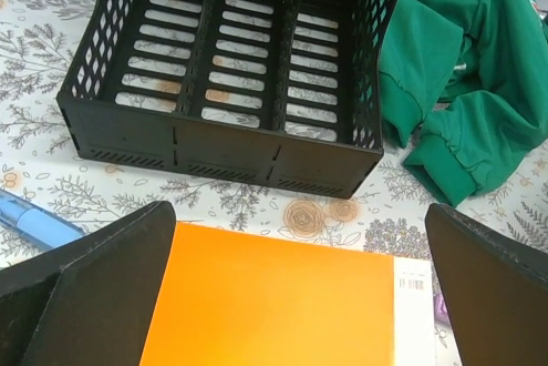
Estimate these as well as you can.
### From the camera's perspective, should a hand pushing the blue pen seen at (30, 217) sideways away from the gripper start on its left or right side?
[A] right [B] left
A

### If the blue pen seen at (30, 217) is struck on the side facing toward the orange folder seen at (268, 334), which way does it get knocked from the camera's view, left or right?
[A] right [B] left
B

